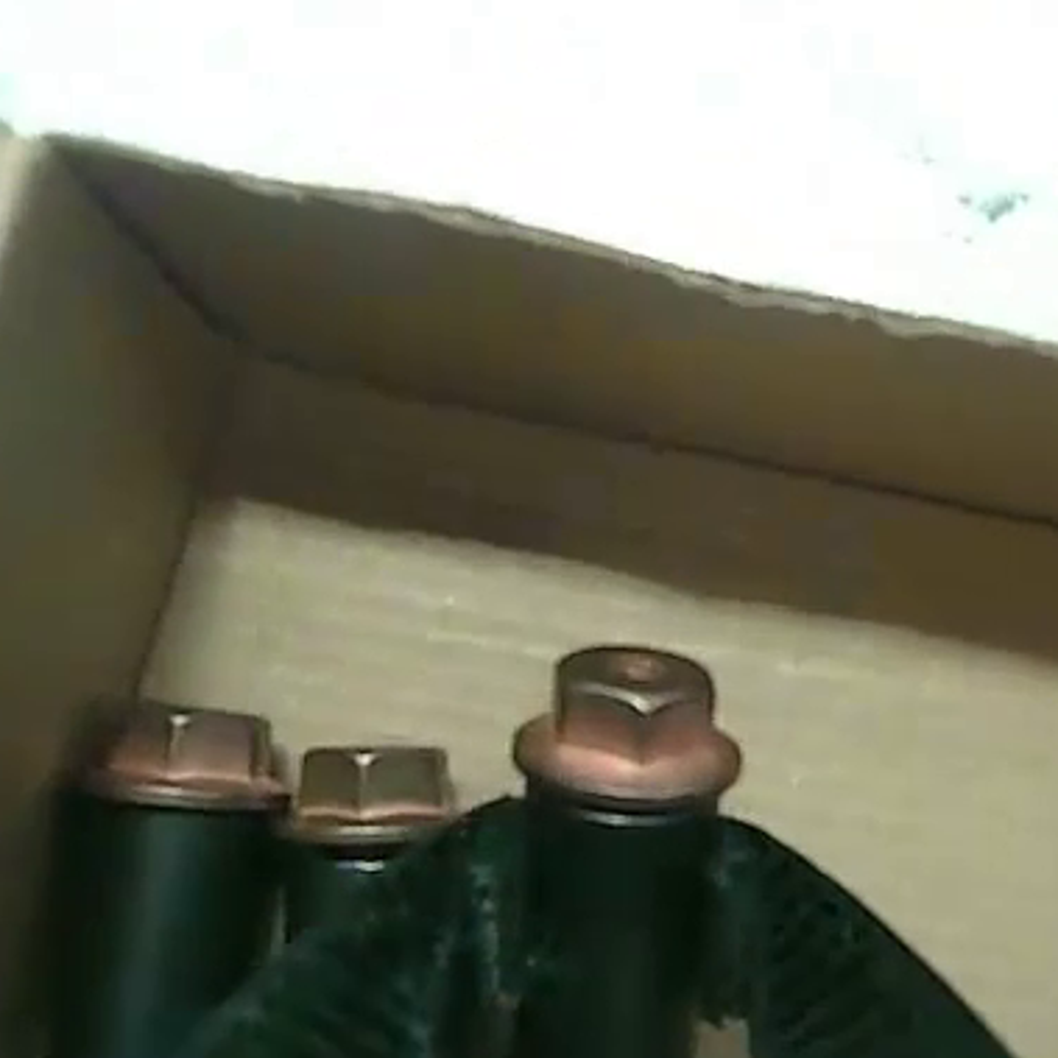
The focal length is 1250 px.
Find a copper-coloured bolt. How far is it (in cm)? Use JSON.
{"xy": [629, 735], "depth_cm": 11.7}
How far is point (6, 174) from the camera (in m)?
0.098
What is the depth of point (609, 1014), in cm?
12.0
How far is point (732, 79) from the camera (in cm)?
16.8
